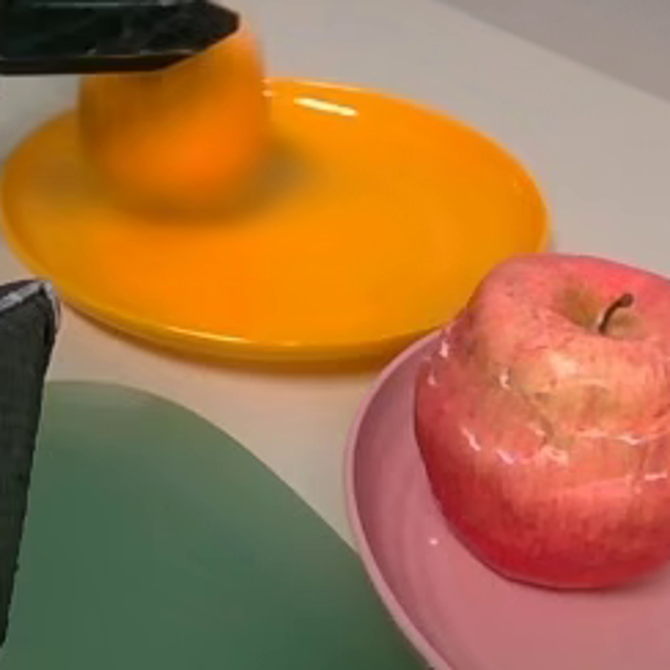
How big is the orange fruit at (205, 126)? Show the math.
Physical size ≈ 7.1 cm
Endpoints: (91, 166), (273, 104)
Apparent size = √((273 − 91)² + (166 − 104)²) = 192 px
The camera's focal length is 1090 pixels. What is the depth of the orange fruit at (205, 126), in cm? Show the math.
Depth = focal length × physical size ÷ apparent size = 1090 × 7.1 ÷ 192 = 40.3 cm
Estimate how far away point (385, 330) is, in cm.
35.3
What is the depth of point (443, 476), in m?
0.26
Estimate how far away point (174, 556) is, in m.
0.26
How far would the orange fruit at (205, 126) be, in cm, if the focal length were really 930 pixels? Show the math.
Depth = focal length × physical size ÷ apparent size = 930 × 7.1 ÷ 192 = 34.4 cm
